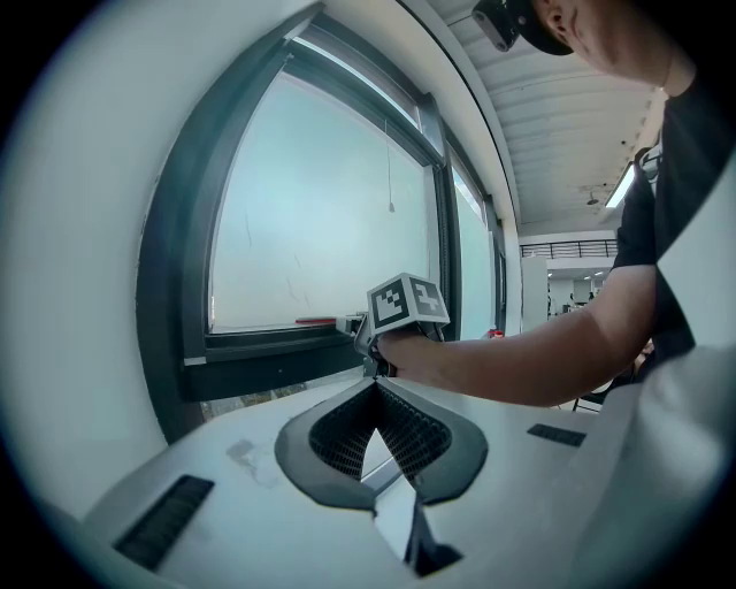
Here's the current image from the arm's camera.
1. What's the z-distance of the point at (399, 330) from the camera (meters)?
0.229 m.
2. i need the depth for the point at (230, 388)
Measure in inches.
8.5 in.
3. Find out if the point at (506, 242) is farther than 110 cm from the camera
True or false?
True.
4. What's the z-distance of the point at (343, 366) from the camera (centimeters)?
37.7 cm.
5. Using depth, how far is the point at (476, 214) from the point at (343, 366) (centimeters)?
186.4 cm.
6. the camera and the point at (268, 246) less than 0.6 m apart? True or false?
True.
